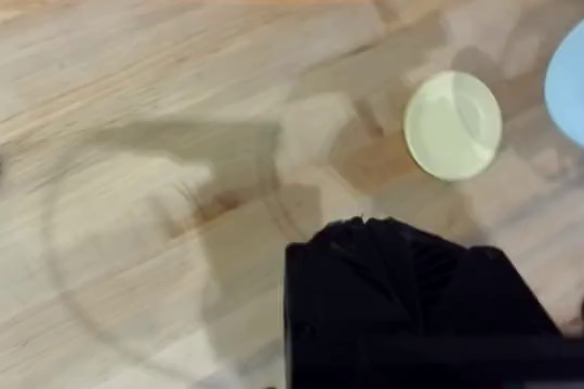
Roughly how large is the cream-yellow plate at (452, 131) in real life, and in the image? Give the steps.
Real size ≈ 11.5 cm
Opposite edges: (453, 71), (453, 179)
Size in the image = 179 - 71 = 108 px
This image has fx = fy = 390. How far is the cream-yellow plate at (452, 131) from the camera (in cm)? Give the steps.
Depth = focal length * real size / size in the image = 390 * 11.5 / 108 = 41.5 cm
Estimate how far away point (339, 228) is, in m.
0.181
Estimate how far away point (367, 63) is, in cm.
40.0
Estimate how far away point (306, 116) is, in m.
0.390
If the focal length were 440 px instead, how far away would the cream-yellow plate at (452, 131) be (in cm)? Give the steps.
Depth = focal length * real size / size in the image = 440 * 11.5 / 108 = 46.9 cm
